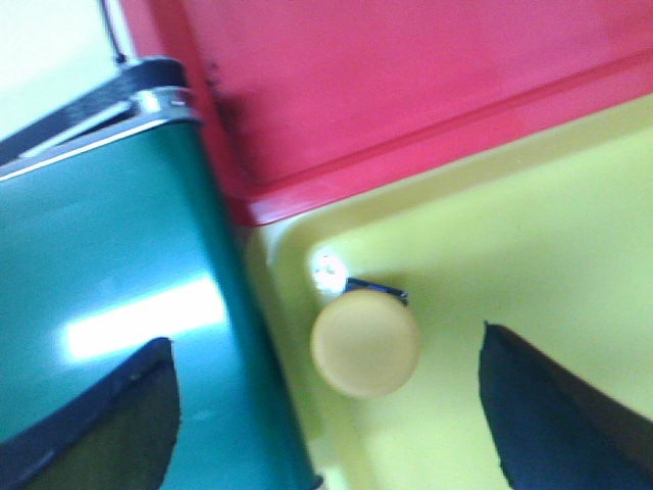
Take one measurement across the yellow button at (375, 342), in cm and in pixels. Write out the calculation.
True size ≈ 3.7 cm
Edge pixels: (314, 326), (418, 354)
Apparent size = √((418 − 314)² + (354 − 326)²) = 108 px
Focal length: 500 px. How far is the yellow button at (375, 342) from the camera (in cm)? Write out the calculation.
Depth = focal length × true size ÷ apparent size = 500 × 3.7 ÷ 108 = 17.1 cm
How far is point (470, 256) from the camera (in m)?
0.25
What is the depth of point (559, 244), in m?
0.24
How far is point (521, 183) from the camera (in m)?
0.25
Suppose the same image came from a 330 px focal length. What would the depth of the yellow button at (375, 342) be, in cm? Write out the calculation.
Depth = focal length × true size ÷ apparent size = 330 × 3.7 ÷ 108 = 11.3 cm
